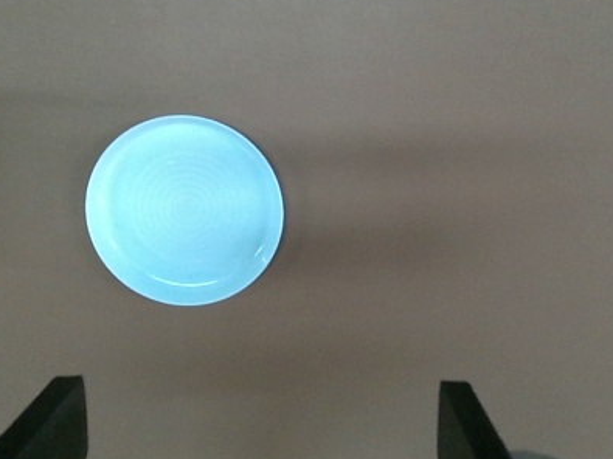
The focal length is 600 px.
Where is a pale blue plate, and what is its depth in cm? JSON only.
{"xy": [185, 202], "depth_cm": 57.4}
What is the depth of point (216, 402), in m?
0.619
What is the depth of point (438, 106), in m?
0.560
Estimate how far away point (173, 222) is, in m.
0.578
